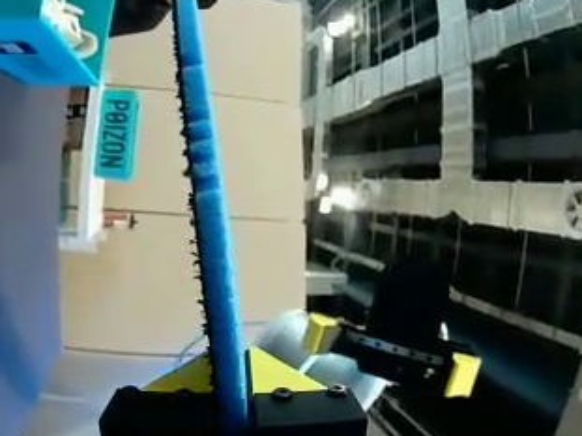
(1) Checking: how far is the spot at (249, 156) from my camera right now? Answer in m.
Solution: 2.37 m
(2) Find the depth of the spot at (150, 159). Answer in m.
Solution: 2.17 m
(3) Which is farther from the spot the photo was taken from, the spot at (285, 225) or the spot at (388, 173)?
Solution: the spot at (388, 173)
